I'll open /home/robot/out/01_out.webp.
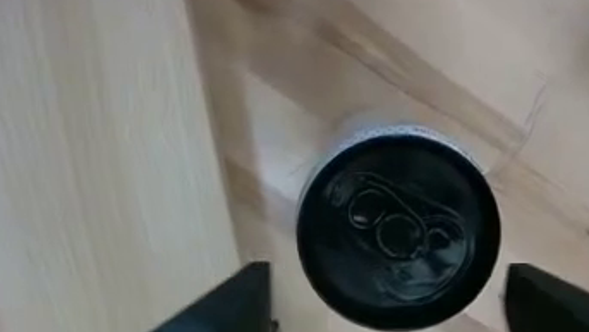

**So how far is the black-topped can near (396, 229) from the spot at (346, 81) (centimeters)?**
15.9 centimetres

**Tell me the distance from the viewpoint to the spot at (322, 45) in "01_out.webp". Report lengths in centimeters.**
29.4 centimetres

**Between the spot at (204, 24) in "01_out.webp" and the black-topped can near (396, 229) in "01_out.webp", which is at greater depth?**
The spot at (204, 24) in "01_out.webp"

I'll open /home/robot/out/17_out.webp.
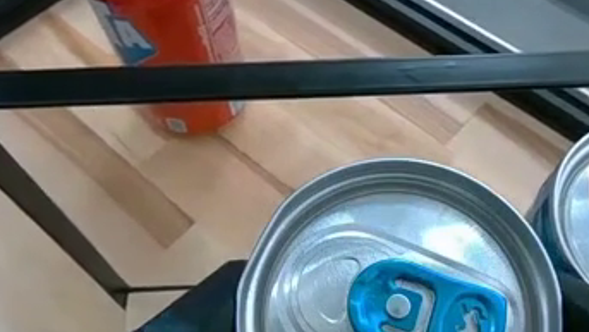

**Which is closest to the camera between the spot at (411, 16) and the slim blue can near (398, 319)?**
The slim blue can near (398, 319)

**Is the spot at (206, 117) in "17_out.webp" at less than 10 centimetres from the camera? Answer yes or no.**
No

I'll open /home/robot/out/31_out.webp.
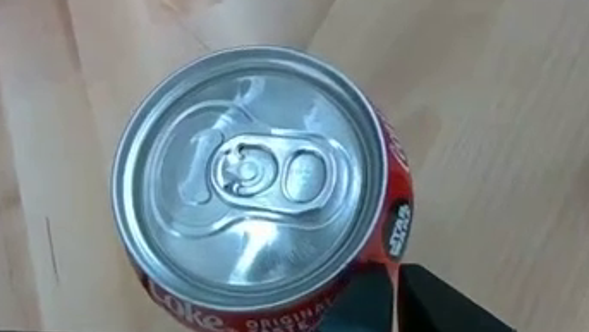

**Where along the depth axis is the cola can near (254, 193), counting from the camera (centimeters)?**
11.2 centimetres

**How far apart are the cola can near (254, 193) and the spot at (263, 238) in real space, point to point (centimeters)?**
0.9 centimetres

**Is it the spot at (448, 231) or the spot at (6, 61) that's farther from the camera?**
The spot at (6, 61)

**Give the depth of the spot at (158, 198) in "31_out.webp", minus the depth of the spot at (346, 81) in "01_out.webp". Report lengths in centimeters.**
-18.1 centimetres

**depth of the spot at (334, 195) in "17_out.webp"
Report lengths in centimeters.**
9.6 centimetres

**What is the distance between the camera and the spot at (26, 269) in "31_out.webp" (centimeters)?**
29.4 centimetres

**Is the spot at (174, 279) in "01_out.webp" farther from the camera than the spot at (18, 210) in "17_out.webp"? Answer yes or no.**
No

